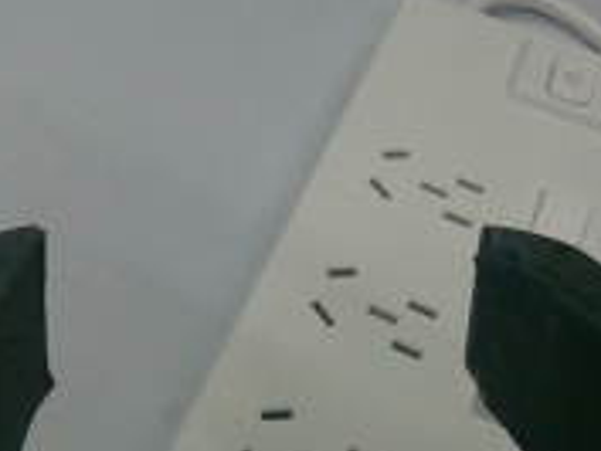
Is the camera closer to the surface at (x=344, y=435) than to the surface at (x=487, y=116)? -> yes
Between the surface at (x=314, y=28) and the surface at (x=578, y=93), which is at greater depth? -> Of the surface at (x=314, y=28) and the surface at (x=578, y=93), the one with the larger depth is the surface at (x=314, y=28).
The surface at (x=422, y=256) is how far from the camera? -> The surface at (x=422, y=256) sits 8.3 in from the camera.
